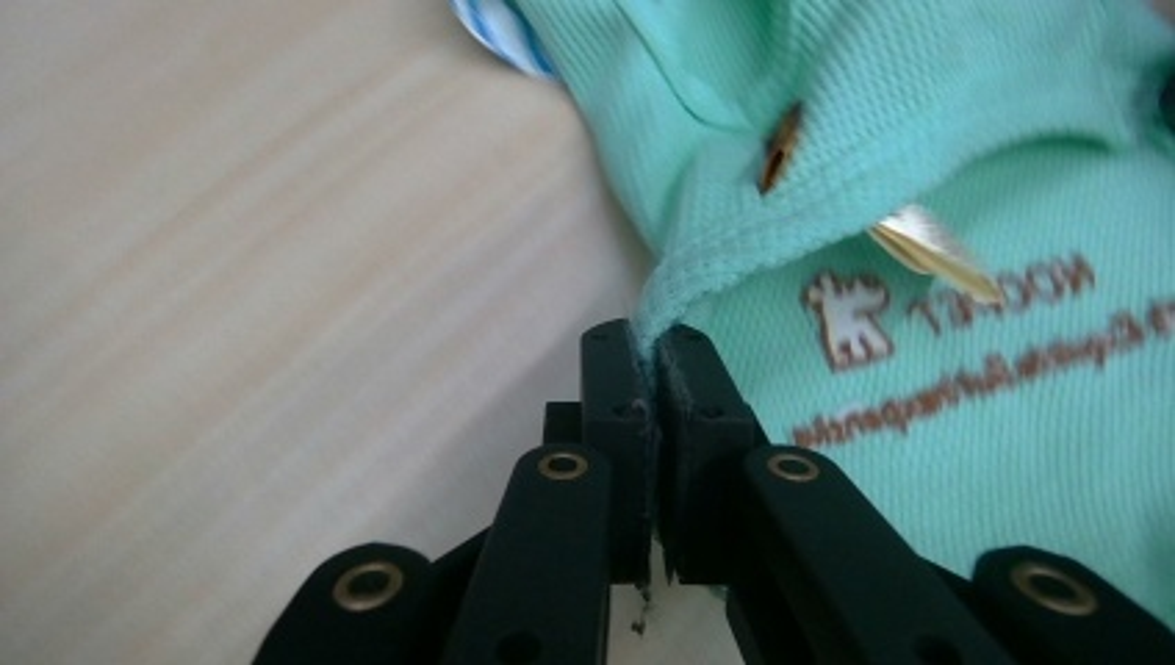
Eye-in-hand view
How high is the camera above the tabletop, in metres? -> Approx. 0.133 meters
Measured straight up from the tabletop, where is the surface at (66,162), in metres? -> Approx. 0.000 meters
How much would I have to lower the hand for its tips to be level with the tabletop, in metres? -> Approx. 0.025 meters
